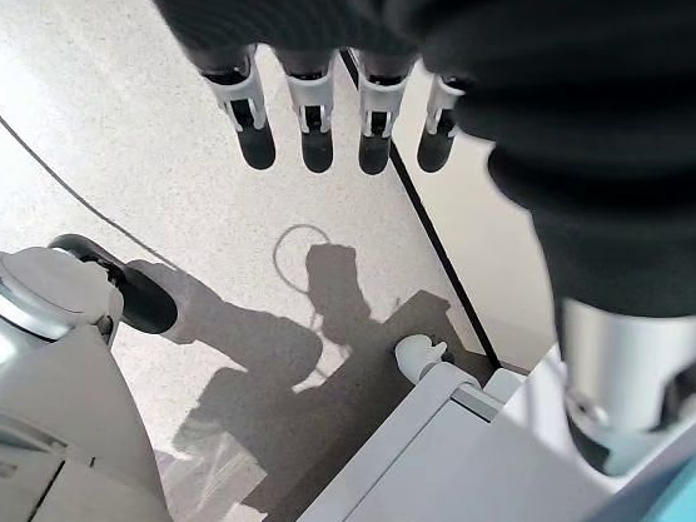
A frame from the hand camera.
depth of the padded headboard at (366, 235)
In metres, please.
not in view
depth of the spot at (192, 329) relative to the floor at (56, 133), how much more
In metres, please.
0.104 meters
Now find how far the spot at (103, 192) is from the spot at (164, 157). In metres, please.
0.104 meters
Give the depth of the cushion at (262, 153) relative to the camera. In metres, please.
not in view
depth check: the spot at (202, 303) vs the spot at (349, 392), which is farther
the spot at (349, 392)
